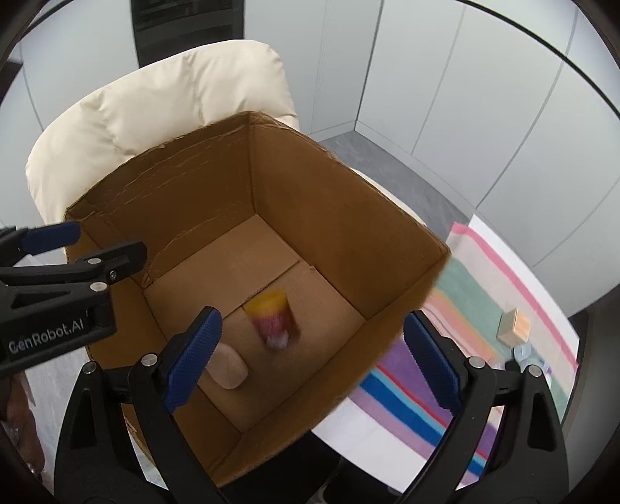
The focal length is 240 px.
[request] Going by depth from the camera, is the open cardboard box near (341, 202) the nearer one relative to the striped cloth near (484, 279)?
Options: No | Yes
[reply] Yes
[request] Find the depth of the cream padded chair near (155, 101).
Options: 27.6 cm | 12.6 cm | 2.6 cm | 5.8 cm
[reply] 27.6 cm
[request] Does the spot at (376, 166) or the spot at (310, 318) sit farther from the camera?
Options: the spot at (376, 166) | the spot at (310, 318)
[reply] the spot at (376, 166)
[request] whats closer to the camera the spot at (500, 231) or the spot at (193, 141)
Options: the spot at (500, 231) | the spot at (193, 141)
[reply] the spot at (193, 141)
